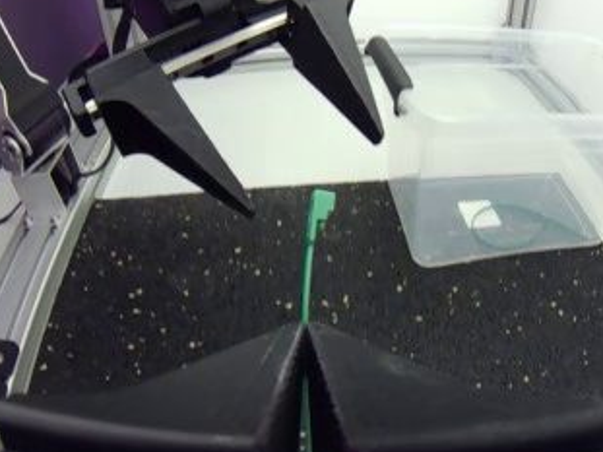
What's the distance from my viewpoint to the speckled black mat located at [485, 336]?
34.7cm.
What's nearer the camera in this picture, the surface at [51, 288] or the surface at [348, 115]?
The surface at [348, 115].
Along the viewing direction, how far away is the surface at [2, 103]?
36.5cm.
